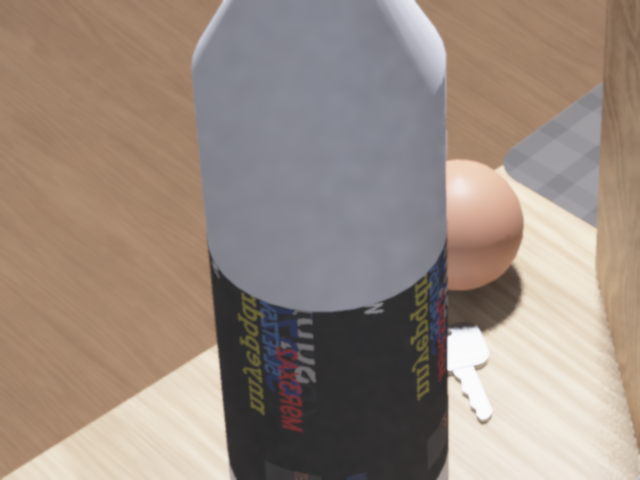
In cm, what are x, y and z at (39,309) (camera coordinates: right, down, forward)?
(-23.4, 5.8, 215.4)

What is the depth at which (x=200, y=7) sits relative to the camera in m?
2.448

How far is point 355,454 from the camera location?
3.166ft

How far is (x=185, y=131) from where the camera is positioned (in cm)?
231.6

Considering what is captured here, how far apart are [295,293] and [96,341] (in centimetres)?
122.9

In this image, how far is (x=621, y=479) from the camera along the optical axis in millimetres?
1057

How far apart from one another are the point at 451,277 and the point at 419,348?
171 mm

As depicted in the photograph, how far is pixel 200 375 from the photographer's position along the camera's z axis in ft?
3.641

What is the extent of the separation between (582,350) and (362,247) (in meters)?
0.242

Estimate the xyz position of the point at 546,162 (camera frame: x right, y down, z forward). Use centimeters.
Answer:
(10.5, -3.6, 120.2)

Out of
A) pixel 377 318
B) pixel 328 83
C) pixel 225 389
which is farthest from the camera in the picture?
pixel 225 389

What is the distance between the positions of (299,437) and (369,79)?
16.4cm

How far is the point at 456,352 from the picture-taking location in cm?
110.9

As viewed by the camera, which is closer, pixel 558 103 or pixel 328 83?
pixel 328 83

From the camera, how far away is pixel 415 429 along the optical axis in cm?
97.2

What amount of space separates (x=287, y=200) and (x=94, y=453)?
23.9 centimetres

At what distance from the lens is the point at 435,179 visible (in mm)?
904

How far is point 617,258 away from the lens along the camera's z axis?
1.079m

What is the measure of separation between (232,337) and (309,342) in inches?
1.45

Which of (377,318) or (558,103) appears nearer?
(377,318)

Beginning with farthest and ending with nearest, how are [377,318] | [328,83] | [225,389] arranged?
[225,389] → [377,318] → [328,83]

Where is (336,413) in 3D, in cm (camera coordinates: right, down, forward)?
(0.6, 6.4, 94.9)
